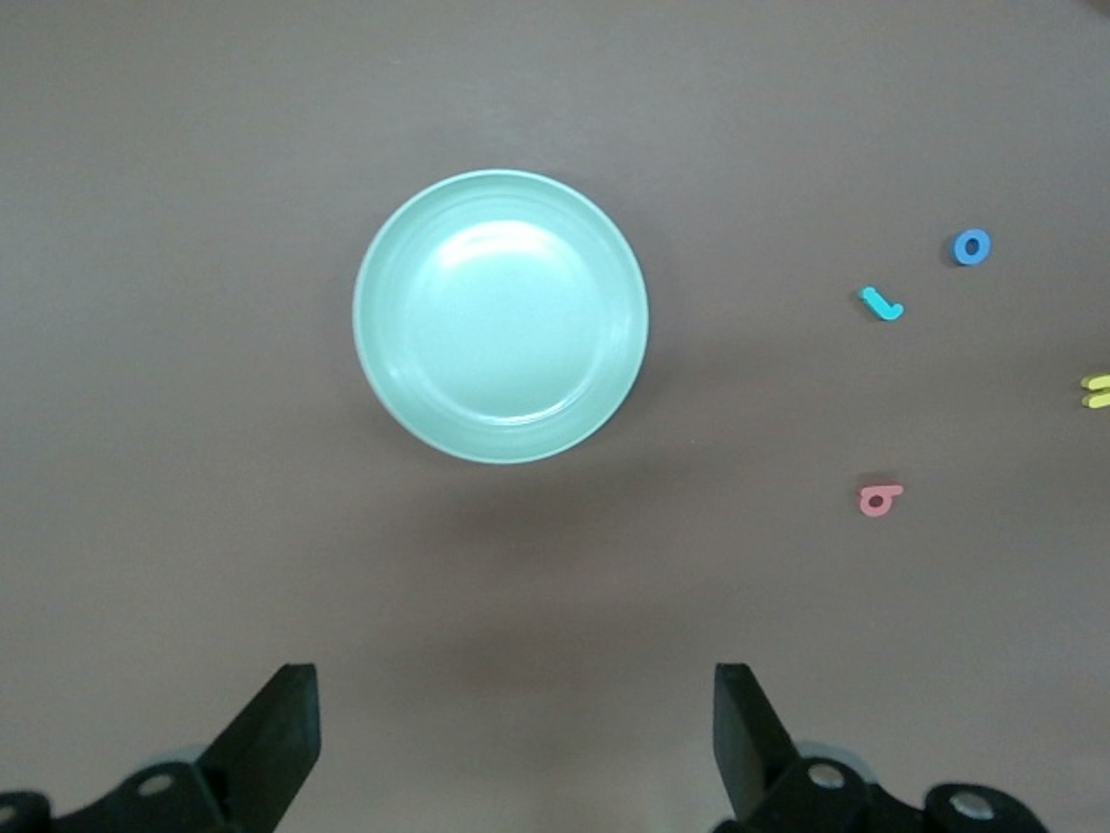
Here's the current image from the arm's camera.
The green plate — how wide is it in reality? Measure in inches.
7.8 in

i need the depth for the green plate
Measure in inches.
18.5 in

